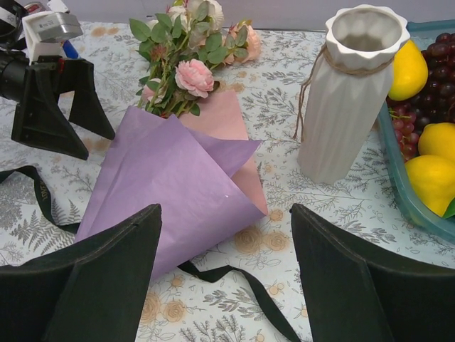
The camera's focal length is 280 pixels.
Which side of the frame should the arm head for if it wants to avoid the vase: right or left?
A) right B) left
B) left
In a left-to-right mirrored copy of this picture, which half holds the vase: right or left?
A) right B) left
B) left
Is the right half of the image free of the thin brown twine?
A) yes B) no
B) no
